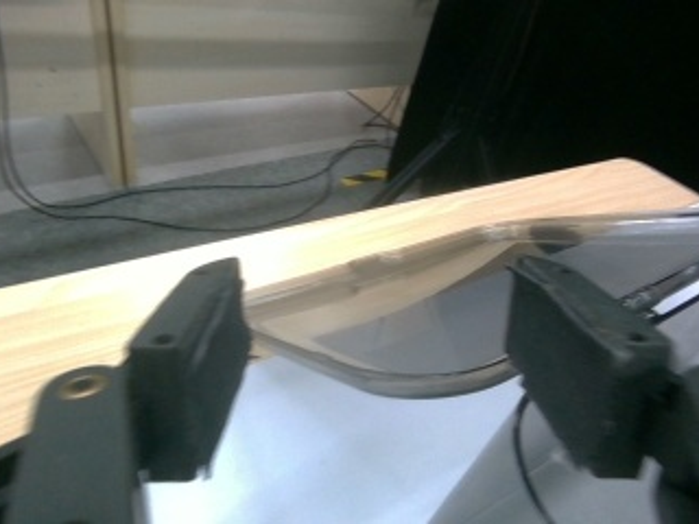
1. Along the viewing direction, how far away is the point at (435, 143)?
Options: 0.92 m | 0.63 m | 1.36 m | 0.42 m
1.36 m
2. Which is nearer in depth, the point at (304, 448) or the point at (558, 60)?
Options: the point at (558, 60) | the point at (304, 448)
the point at (304, 448)
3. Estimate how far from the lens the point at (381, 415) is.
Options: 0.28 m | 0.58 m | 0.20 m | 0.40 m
0.20 m
